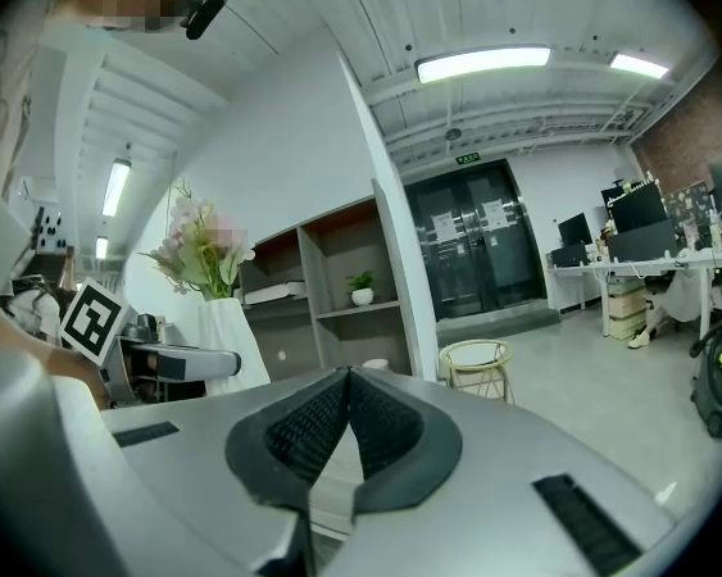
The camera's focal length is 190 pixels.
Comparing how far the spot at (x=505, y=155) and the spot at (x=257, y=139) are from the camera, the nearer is the spot at (x=257, y=139).
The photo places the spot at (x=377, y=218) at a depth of 605 mm.
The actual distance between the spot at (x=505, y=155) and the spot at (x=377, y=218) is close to 3660 mm.
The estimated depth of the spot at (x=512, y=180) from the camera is 2557 mm.
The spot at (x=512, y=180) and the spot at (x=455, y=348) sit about 3314 mm from each other.
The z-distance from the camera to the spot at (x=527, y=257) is 2623 mm.
